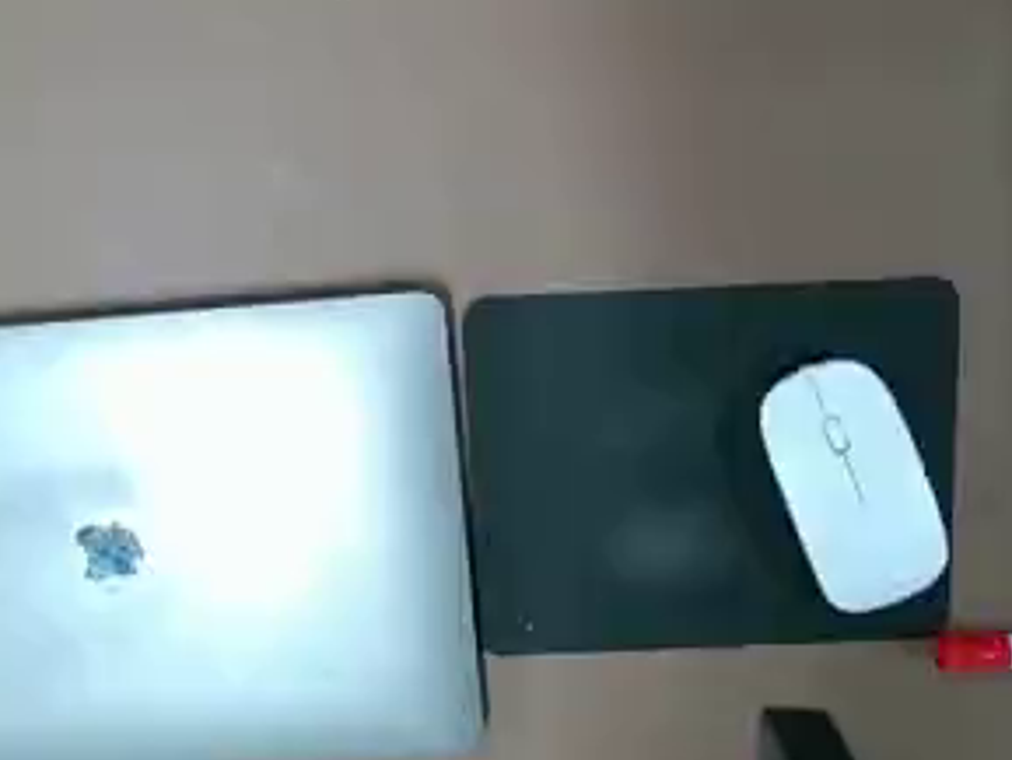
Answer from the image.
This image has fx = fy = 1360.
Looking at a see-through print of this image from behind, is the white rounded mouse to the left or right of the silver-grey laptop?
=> Left.
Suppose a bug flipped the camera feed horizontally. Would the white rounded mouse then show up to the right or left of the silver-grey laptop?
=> Left.
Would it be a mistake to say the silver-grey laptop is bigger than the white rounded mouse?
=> No.
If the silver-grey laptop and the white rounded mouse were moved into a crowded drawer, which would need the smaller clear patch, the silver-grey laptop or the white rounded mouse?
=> The white rounded mouse.
